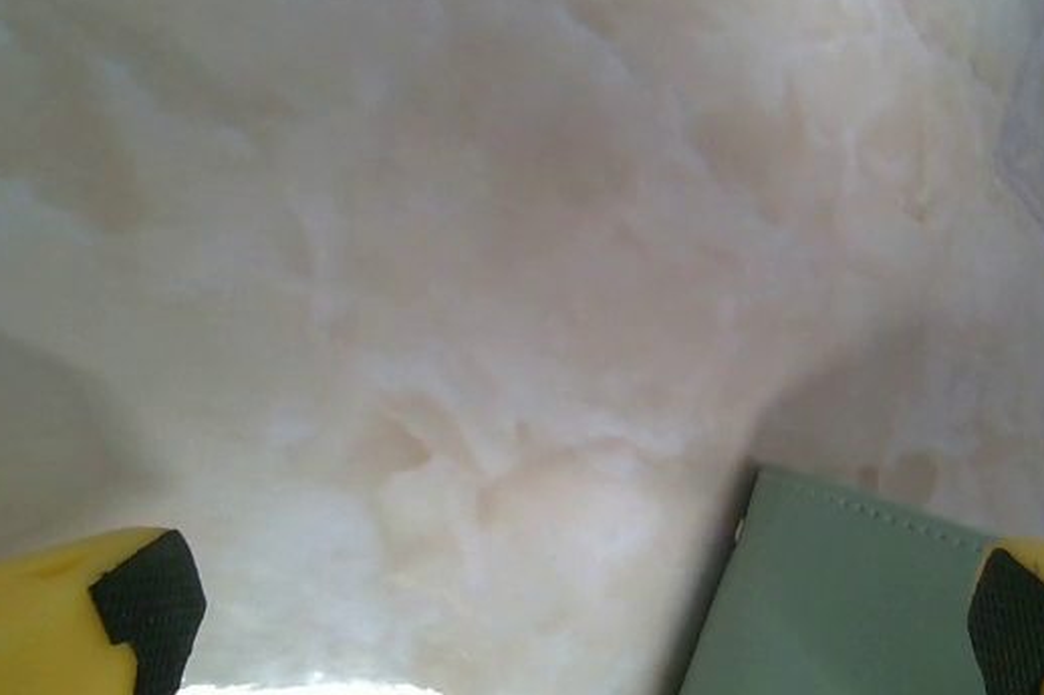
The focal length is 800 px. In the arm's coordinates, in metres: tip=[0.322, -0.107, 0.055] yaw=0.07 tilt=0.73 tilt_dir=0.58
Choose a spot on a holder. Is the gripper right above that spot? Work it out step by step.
Holder: at (851, 641)
Going straight down, the gripper lands at: (415, 468)
Offset right in the image ≈ 0.067 m
Offset up in the image ≈ -0.036 m
Image right, in the arm's axes = (cos(yaw), sin(yaw)) = (cos(0.07), sin(0.07)) = (0.998, 0.070)
Image up, in the arm's axes = (-sin(yaw), cos(yaw)) = (-0.070, 0.998)
Move = offset right × image right + offset up × image up = 0.067 × (0.998, 0.070) + (-0.036) × (-0.070, 0.998) = (0.069, -0.031) m
New position = tip + move = (0.322, -0.107) + (0.069, -0.031) = (0.391, -0.138) m
Length of the move = √(0.069² + (-0.031)²) = 0.076 m
Lined up (within 0.02 m)? 0.076 ≥ 0.02, so no
